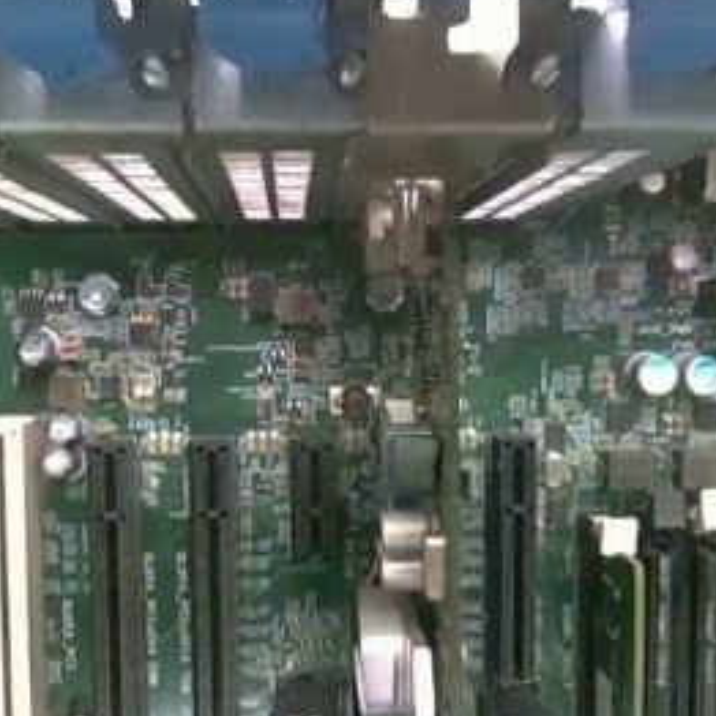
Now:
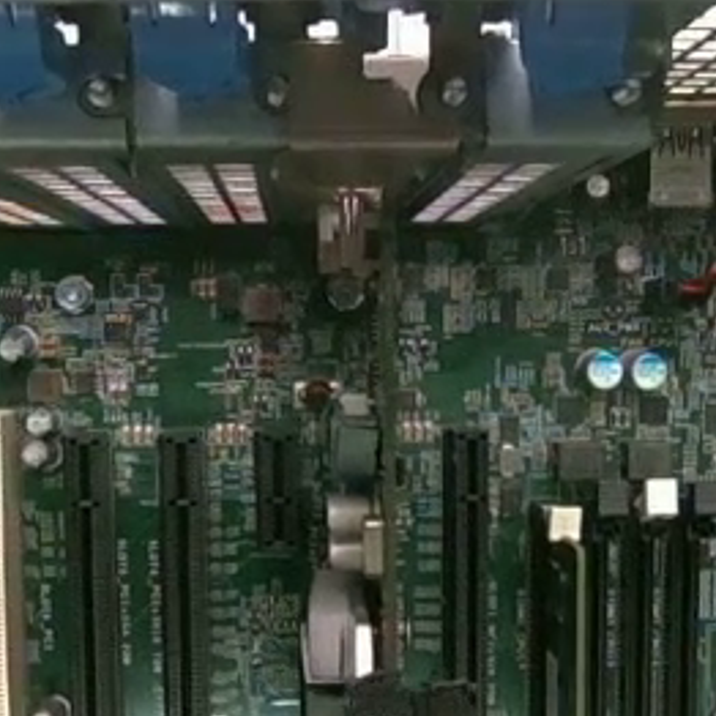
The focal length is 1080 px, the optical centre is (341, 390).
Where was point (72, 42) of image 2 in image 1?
[126, 15]
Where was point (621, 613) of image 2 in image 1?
[673, 630]
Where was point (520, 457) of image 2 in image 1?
[567, 466]
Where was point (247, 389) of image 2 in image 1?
[280, 395]
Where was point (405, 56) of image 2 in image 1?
[491, 30]
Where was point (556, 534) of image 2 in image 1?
[609, 547]
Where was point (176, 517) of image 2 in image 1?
[206, 530]
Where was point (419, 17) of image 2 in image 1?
out of view
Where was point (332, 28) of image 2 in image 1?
out of view
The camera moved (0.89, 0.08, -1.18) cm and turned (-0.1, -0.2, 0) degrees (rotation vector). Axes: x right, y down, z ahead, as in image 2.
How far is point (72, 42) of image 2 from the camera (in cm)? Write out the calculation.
In image 1: (126, 15)
Lens distortion: small
Without the rotation = (126, 15) rotated by (0.1, 0.2, 0) degrees = (130, 13)
Shift in x = 130 - 72 = 58 px
Pixels from centre = 130 - 341 = -211 px
Depth = (focal length * move right - pixels from centre * move ahead) / shift = (1080 * 0.89 - (-211) * (-1.18)) / 58 = (961.2 - 248.98) / 58 = 712.22 / 58 = 12.3 cm
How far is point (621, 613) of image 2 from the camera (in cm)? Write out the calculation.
In image 1: (673, 630)
Lens distortion: small
Without the rotation = (673, 630) rotated by (0.1, 0.2, 0) degrees = (677, 628)
Shift in x = 677 - 621 = 56 px
Pixels from centre = 677 - 341 = 336 px
Depth = (focal length * move right - pixels from centre * move ahead) / shift = (1080 * 0.89 - 336 * (-1.18)) / 56 = (961.2 - (-396.48)) / 56 = 1357.68 / 56 = 24.2 cm
